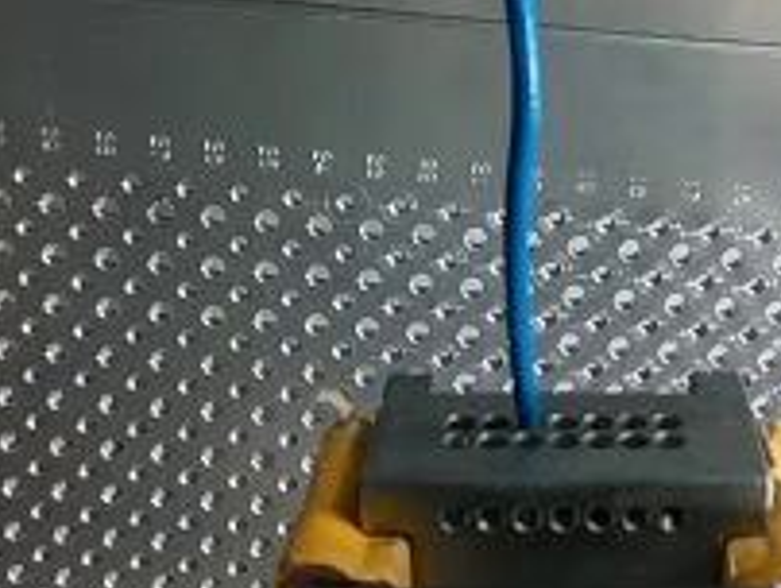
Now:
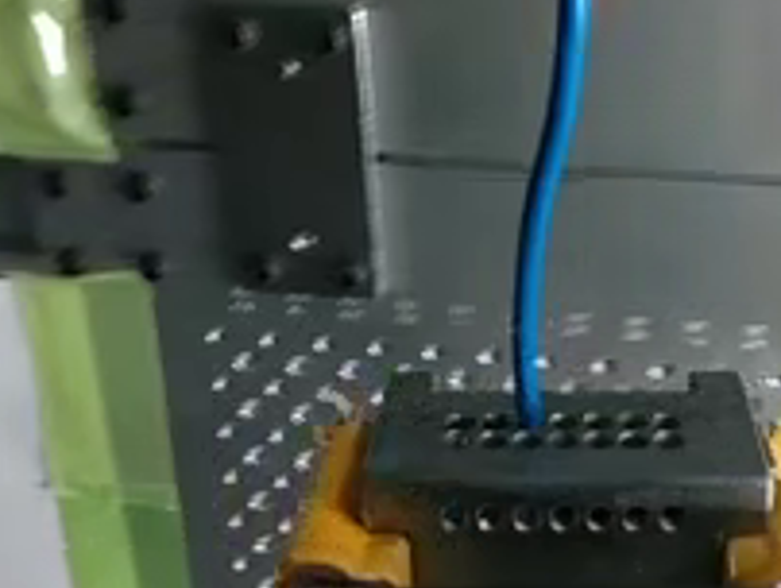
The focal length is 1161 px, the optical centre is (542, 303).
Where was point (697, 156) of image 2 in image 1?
out of view
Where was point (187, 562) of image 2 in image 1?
out of view
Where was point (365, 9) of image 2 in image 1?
out of view
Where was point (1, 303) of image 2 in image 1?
out of view
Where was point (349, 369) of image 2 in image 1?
out of view
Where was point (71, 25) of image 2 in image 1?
out of view
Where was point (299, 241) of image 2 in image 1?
out of view
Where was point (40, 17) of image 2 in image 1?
out of view
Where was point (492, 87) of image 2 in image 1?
out of view
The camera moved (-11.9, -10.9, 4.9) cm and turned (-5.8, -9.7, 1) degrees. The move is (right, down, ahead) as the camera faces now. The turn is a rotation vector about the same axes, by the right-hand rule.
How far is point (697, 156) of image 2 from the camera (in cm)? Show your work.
Same point in image 1: out of view, so can't triangulate
Estimated depth: about 36.8 cm
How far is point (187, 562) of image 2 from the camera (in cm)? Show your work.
Same point in image 1: out of view, so can't triangulate
Estimated depth: about 46.4 cm
